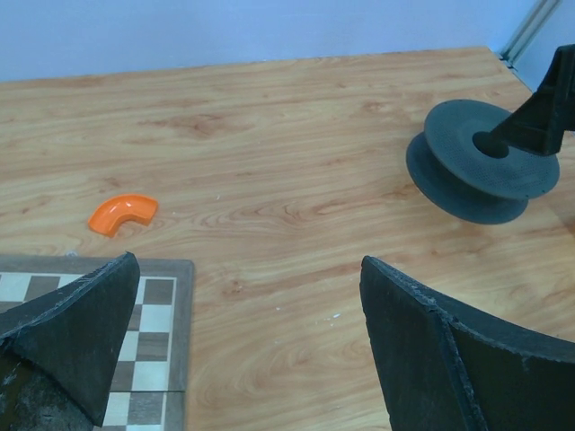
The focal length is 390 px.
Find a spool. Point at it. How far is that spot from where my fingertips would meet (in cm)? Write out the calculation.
Where the fingertips would meet: at (247, 264), depth ~ 14.9 cm
Spool: at (478, 177), depth ~ 52.2 cm
Forward = object depth - fingertip depth = 52.2 - 14.9 = 37.3 cm
Right of the fingertips ~ 30.9 cm
Down from the fingertips ~ -7.4 cm
Total distance = sqrt(forward**2 + right**2 + down**2) = sqrt(37.3**2 + 30.9**2 + (-7.4)**2) = 49.0 cm
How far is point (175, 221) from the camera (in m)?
0.507
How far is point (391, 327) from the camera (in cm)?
11.5
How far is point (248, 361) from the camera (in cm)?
41.9
